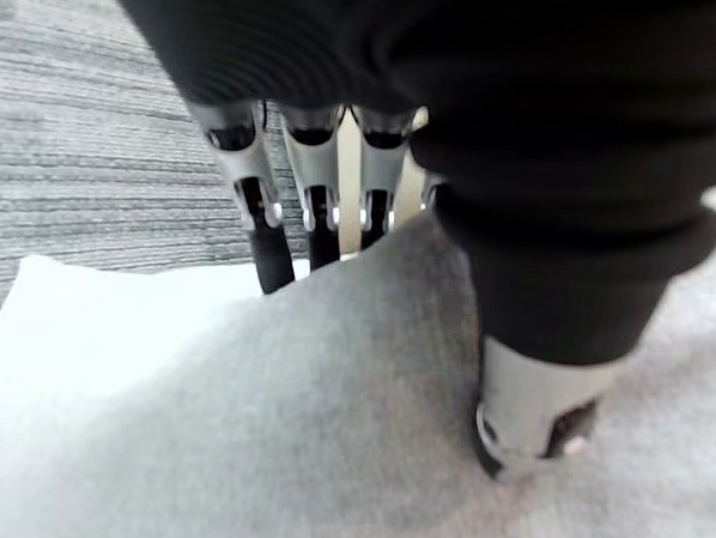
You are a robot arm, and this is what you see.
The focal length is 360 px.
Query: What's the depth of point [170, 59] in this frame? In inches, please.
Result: 3 in
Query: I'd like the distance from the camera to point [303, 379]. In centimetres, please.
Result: 11 cm
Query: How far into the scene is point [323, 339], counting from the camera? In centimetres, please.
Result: 11 cm
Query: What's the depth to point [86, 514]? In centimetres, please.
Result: 11 cm
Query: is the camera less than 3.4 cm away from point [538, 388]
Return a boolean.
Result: false
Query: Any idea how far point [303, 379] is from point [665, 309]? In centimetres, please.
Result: 10 cm
